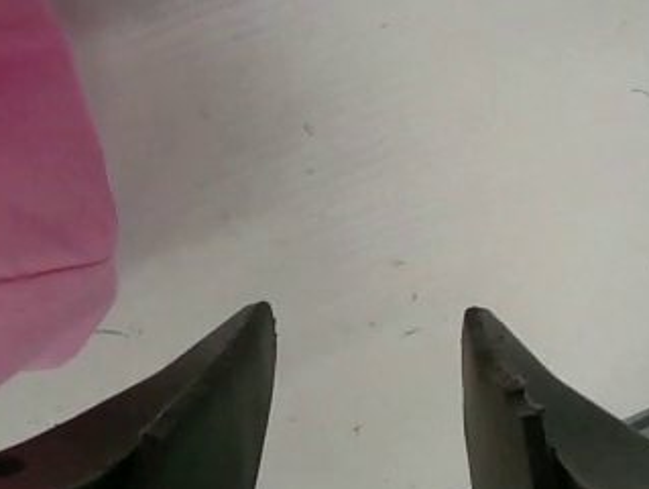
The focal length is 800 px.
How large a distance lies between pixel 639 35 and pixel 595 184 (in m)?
0.057

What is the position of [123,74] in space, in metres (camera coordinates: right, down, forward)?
(-0.050, -0.042, 0.203)

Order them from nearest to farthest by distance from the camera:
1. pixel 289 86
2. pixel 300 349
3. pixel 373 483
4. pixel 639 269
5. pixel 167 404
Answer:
pixel 167 404 < pixel 289 86 < pixel 300 349 < pixel 639 269 < pixel 373 483

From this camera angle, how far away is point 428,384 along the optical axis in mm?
323

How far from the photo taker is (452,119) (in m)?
0.241

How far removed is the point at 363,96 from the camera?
8.92 inches

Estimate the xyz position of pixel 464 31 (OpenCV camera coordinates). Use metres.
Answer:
(0.040, -0.060, 0.222)

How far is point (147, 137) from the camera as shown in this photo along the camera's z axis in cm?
21.6

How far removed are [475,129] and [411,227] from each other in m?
0.040

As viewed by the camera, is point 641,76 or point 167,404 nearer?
point 167,404

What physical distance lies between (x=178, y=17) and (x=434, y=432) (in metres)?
0.220

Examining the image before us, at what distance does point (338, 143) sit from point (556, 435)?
0.522 feet

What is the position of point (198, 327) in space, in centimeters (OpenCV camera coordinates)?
(-4.1, 2.7, 26.6)

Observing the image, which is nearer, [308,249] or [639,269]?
[308,249]

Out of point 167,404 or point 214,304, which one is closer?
point 167,404

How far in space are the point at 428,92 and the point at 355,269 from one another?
0.068 meters

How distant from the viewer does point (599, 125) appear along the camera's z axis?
0.259 meters

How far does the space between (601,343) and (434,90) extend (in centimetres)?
16.7

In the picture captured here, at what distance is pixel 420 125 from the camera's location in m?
0.238

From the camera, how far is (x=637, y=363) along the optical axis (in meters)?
0.362

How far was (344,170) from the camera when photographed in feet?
0.791

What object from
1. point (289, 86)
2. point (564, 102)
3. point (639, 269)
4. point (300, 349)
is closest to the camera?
point (289, 86)

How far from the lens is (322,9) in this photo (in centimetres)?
20.6
